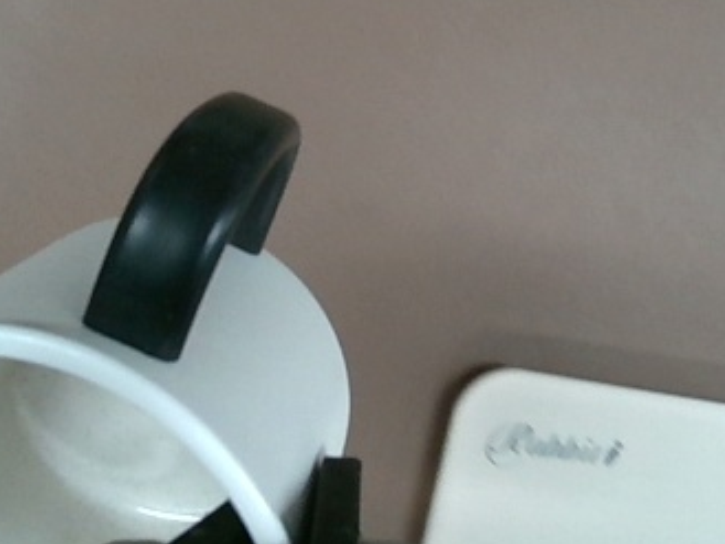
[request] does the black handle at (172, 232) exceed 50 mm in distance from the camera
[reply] Yes.
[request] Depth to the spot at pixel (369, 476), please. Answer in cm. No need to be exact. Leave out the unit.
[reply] 51
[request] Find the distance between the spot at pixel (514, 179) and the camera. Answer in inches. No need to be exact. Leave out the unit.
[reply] 20
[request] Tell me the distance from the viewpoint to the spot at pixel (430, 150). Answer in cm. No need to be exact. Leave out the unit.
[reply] 49
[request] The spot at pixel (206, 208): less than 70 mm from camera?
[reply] No.
